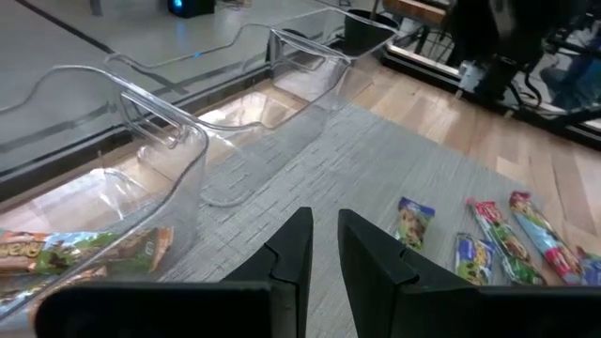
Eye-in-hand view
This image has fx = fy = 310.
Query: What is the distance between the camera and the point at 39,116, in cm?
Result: 29.5 cm.
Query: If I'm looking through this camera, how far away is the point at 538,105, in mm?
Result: 637 mm, roughly.
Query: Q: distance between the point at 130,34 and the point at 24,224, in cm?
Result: They're about 288.1 cm apart.
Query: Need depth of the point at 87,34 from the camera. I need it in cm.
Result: Maybe 242.1 cm.
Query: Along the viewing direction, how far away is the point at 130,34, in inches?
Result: It's roughly 101.0 in from the lens.
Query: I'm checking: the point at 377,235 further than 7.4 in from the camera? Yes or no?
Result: No.
